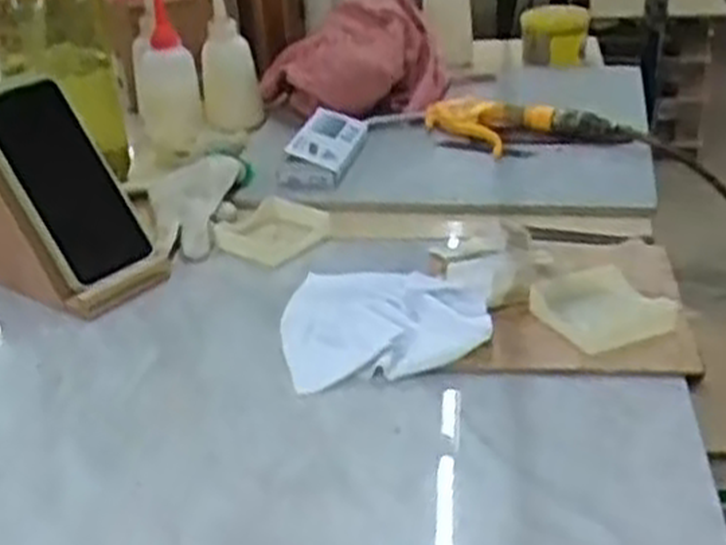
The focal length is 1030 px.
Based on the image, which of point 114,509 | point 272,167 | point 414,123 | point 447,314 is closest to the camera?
point 114,509

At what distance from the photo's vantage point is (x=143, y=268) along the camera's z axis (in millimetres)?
816

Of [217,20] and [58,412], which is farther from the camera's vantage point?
[217,20]

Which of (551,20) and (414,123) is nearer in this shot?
(414,123)

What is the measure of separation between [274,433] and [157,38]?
620 mm

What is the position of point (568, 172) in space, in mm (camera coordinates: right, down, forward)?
(196, -95, 988)

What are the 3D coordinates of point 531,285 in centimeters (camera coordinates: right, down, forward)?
(12.0, 1.0, 73.3)

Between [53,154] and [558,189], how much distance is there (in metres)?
0.48

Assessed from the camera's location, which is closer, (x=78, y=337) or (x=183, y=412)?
(x=183, y=412)

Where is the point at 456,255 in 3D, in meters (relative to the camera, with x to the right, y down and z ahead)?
(0.072, -0.013, 0.791)

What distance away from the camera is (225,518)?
55.5cm

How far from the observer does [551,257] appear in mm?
737

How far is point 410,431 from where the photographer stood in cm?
61.9

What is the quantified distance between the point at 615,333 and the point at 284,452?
245 millimetres

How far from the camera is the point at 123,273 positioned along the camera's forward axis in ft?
2.65

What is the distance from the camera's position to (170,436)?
626 mm

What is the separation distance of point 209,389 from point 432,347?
0.489 feet

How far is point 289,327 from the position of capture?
72.8 cm

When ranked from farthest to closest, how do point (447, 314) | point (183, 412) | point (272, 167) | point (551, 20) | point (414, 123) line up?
point (551, 20)
point (414, 123)
point (272, 167)
point (447, 314)
point (183, 412)

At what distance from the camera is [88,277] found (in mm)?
792

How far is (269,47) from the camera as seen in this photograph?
1279 millimetres

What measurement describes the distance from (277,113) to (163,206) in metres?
0.30

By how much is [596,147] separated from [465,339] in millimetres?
368
